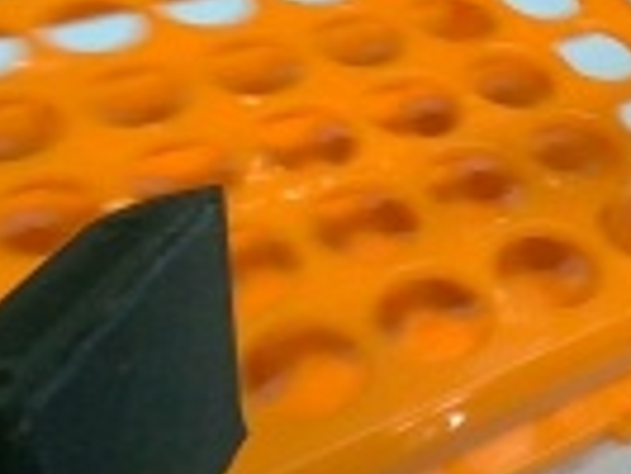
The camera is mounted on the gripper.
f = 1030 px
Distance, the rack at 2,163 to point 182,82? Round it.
4 cm
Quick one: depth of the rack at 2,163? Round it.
18 cm
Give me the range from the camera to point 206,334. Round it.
9 cm
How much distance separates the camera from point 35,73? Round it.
20 cm
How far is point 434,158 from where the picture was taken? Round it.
19 cm
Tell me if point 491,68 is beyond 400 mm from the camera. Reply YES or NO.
NO
